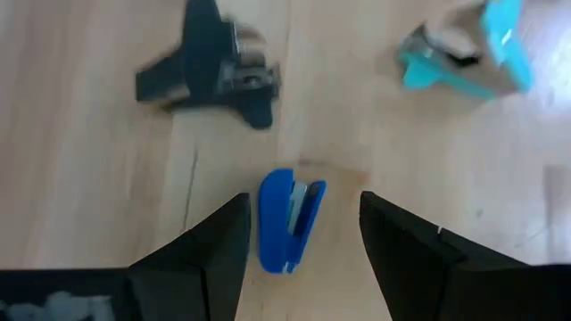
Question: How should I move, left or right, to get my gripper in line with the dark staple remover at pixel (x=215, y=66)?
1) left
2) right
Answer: 1) left

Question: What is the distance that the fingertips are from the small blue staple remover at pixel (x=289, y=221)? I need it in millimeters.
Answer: 10 mm.

